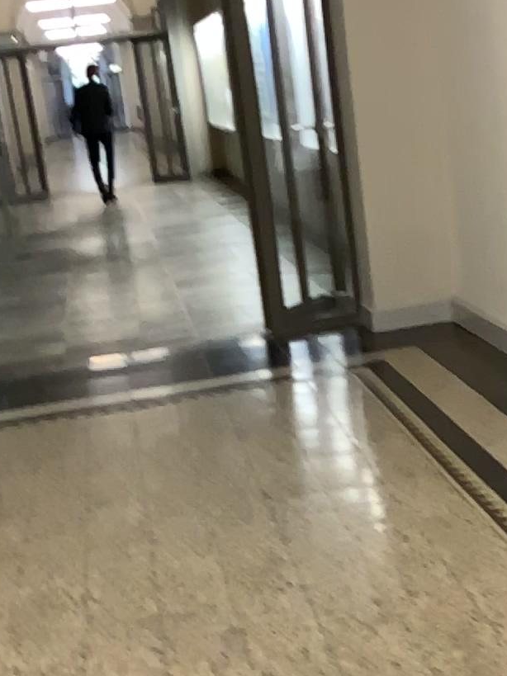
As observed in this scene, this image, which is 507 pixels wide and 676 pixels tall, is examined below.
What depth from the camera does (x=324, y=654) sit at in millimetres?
3142

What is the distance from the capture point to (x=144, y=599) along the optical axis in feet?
12.0

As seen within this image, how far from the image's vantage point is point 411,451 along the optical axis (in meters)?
4.75

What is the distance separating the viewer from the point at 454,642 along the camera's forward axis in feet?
10.2

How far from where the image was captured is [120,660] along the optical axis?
10.7 ft
